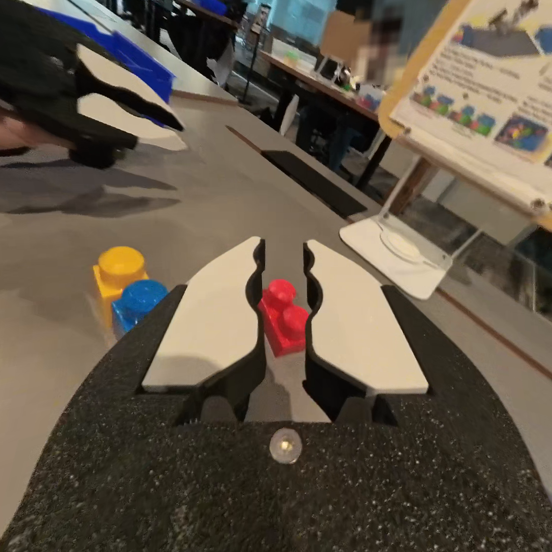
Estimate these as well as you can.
Prompt: From the camera's point of view, which is nearer: point x=506, y=75 or point x=58, y=54? Answer in a sentence.
Response: Point x=58, y=54 is closer.

Prompt: Is it point x=117, y=142 or point x=67, y=246 that's farther from the camera? Answer in a sentence.
Response: I'd go with point x=67, y=246.

Prompt: How far from the camera would you say point x=204, y=31 is? Give it in mm. Answer in a sentence.
Response: Point x=204, y=31 sits about 2695 millimetres away.

Prompt: How much distance lies between point x=58, y=54 and point x=117, y=142, point to point? Give it in mm. Answer in a sentence.
Response: It's about 63 millimetres.

